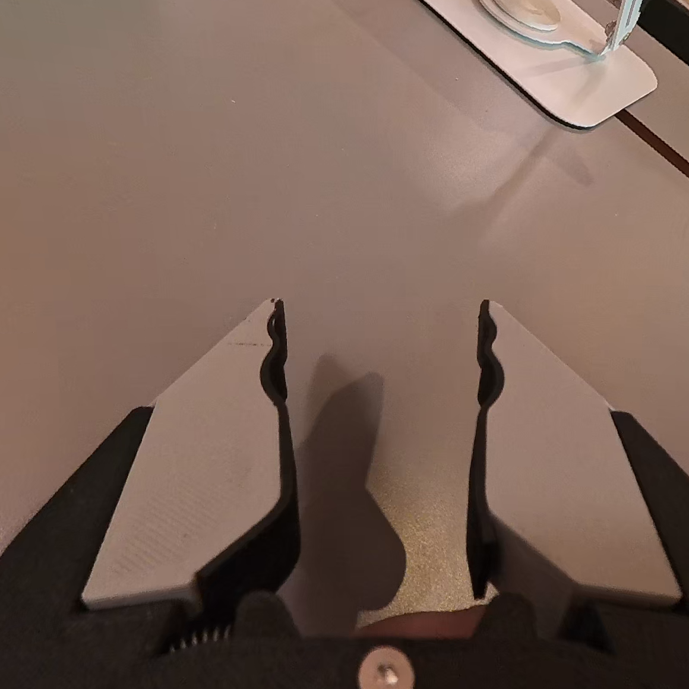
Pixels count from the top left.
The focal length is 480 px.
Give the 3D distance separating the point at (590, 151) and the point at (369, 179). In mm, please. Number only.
173
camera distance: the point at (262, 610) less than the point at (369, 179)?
yep
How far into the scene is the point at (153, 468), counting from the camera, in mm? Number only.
81
